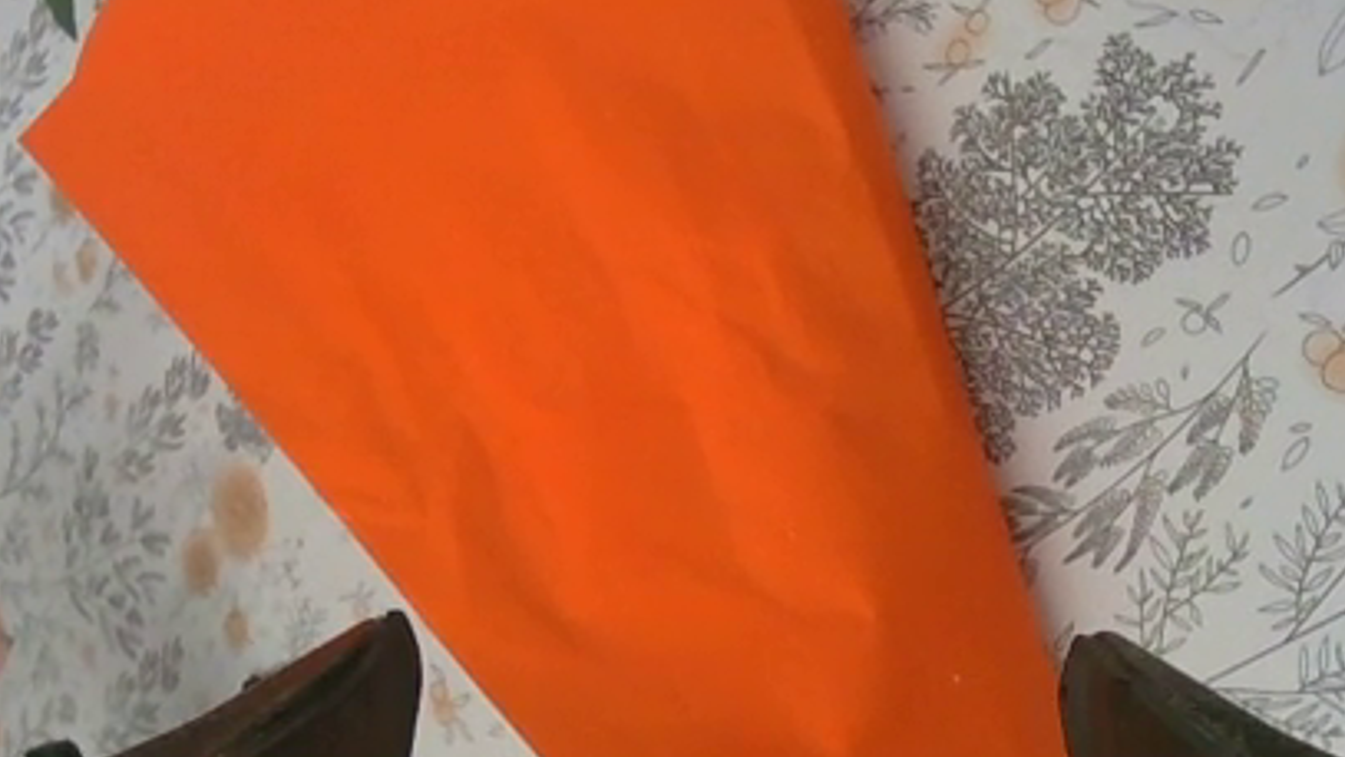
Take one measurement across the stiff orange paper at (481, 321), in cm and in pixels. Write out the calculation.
Real span ≈ 19.0 cm
Edges: (247, 402), (897, 180)
Span in pixels = √((897 - 247)² + (402 - 180)²) = 687 px
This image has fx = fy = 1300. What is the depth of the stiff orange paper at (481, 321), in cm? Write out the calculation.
Distance from the camera = focal length × real span / span in pixels = 1300 × 19.0 / 687 = 36.0 cm
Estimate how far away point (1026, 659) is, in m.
0.332
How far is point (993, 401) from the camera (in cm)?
35.0
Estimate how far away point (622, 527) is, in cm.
33.2
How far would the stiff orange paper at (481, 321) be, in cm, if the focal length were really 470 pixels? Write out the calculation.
Distance from the camera = focal length × real span / span in pixels = 470 × 19.0 / 687 = 13.0 cm
